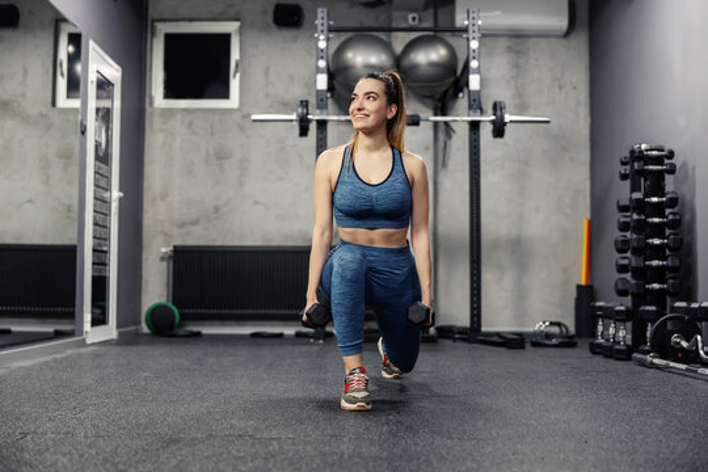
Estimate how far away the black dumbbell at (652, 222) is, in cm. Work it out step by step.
Edge pixels: (623, 222), (681, 220)
True span ≈ 31.9 cm
Span in pixels = √((681 - 623)² + (222 - 220)²) = 58 px
Focal length ≈ 650 px
Distance = focal length · true span / span in pixels = 650 · 31.9 / 58 = 357.5 cm
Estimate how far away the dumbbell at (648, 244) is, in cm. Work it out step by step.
Edge pixels: (614, 244), (682, 243)
True span ≈ 37.7 cm
Span in pixels = √((682 - 614)² + (244 - 243)²) = 68 px
Distance = focal length · true span / span in pixels = 650 · 37.7 / 68 = 360.4 cm
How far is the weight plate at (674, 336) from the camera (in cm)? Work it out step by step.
Edge pixels: (648, 345), (704, 345)
True span ≈ 26.8 cm
Span in pixels = 704 - 648 = 56 px
Distance = focal length · true span / span in pixels = 650 · 26.8 / 56 = 311.1 cm
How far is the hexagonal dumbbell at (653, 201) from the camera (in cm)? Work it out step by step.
Edge pixels: (628, 201), (679, 200)
True span ≈ 27.7 cm
Span in pixels = √((679 - 628)² + (201 - 200)²) = 51 px
Distance = focal length · true span / span in pixels = 650 · 27.7 / 51 = 353.0 cm
